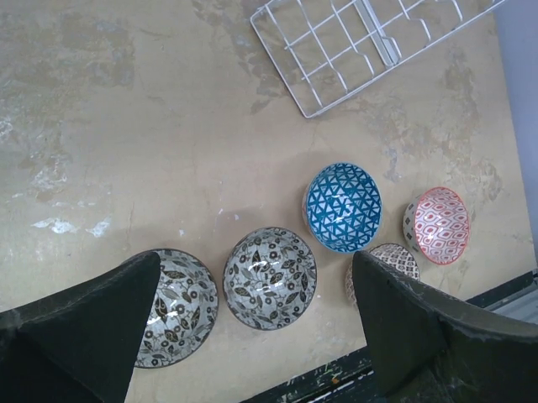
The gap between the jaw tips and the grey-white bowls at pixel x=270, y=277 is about 28.2 centimetres.
